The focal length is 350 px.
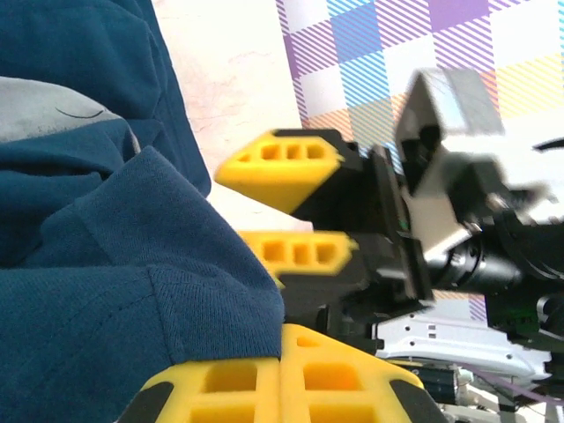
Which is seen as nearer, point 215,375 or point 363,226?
point 215,375

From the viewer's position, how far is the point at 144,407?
0.056m

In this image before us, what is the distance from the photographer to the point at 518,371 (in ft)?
1.310

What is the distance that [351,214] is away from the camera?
0.651 feet

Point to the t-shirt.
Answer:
(106, 264)

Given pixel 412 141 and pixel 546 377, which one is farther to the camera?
pixel 546 377

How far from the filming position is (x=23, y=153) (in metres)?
0.166

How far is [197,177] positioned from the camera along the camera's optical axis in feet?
1.280

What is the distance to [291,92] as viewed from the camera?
0.656 meters

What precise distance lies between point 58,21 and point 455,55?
1.999 feet

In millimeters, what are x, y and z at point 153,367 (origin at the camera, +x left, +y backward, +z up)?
(27, -75, -34)

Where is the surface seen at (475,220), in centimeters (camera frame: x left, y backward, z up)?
(-7.9, -13.7, -0.3)

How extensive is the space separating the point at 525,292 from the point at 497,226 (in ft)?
0.212

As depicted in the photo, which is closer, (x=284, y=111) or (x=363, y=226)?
(x=363, y=226)

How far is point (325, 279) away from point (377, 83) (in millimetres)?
621

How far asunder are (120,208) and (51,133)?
0.132 meters

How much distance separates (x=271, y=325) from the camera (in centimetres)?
7.9

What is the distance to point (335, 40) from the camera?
2.241ft
